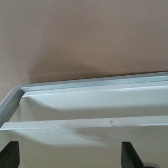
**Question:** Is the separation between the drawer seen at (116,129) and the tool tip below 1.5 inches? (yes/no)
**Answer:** no

